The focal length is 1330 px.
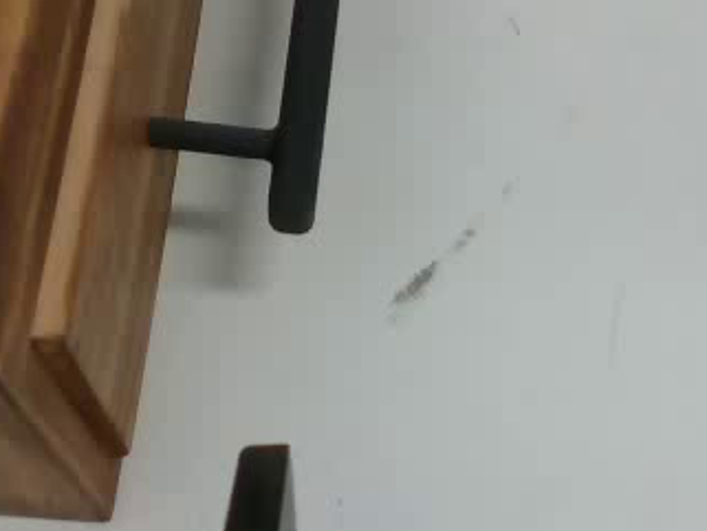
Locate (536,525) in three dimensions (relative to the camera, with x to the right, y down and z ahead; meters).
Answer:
(0.058, 0.083, 0.421)

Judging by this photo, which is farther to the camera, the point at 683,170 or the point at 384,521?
the point at 683,170

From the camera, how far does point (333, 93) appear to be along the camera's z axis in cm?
49.4

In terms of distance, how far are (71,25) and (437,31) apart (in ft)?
0.602

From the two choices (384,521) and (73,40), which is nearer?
(73,40)

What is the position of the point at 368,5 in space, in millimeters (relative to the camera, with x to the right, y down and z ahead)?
(6, -99, 511)

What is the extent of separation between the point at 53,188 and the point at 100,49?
0.142 feet

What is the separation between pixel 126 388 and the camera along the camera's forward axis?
417mm

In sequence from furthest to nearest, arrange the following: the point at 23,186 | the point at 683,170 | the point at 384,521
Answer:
the point at 683,170, the point at 384,521, the point at 23,186

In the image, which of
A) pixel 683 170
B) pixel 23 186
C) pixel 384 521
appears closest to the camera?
pixel 23 186

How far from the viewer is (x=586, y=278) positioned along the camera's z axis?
460 mm

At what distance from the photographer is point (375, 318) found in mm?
454

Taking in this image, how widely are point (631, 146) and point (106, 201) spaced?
0.207m

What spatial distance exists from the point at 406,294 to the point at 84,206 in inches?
5.76

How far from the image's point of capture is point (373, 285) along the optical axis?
460 millimetres

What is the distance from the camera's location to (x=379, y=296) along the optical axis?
1.502ft

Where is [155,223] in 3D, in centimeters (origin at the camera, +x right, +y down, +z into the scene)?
(-6.6, -1.4, 44.3)

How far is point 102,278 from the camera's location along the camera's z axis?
36.7 cm

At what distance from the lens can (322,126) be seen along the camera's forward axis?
41.9 centimetres

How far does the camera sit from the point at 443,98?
49.3 centimetres

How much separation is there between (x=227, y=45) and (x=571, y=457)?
0.657 ft

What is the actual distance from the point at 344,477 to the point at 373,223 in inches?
3.70

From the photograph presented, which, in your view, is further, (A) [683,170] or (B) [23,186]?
(A) [683,170]
